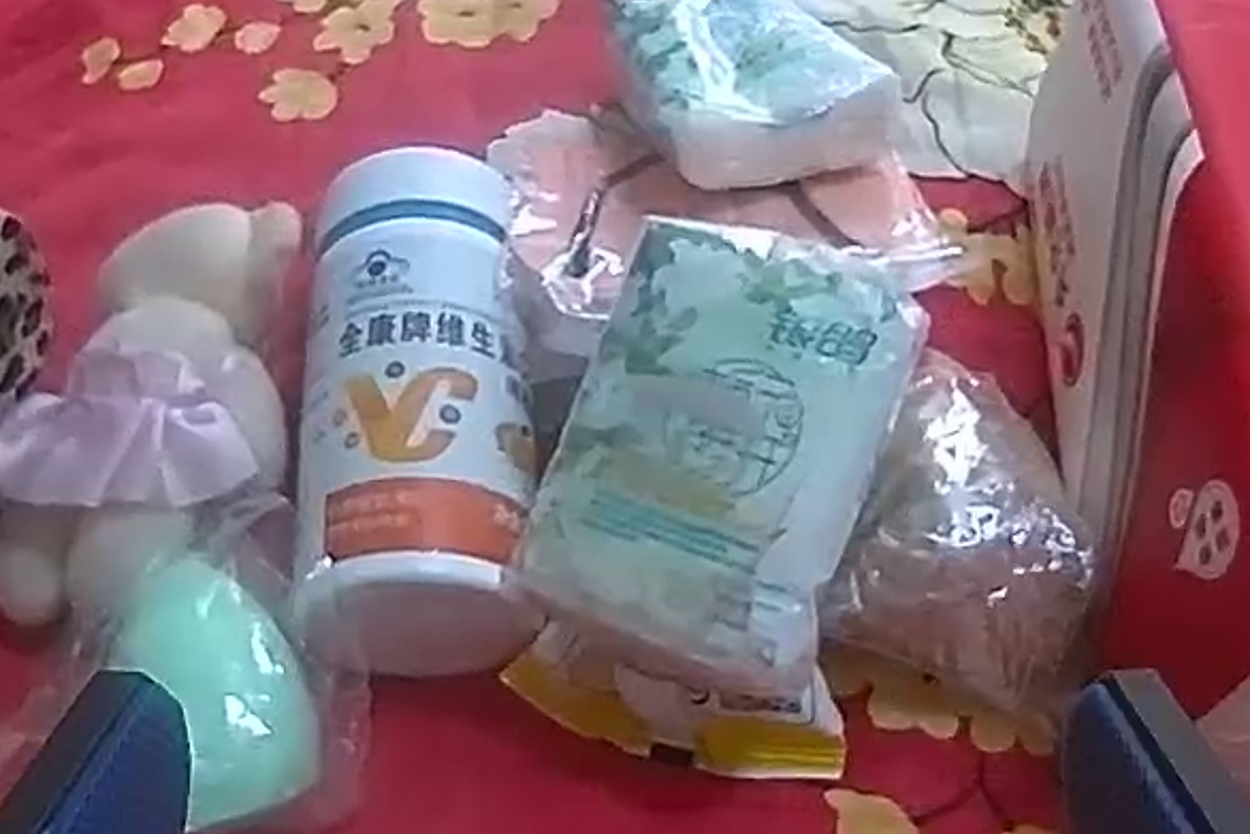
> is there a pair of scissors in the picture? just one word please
no
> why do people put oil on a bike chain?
it cuts down friction and helps keep the chain from rusting.
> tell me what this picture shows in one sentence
a gripper's view of a red flowery cloth with a white vitamin bottle, green-patterned tissue packs, a plush toy in a lilac skirt and a few items in clear plastic wrapping on it.
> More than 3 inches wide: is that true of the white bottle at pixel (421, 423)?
No.
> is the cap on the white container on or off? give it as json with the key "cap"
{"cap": "on"}
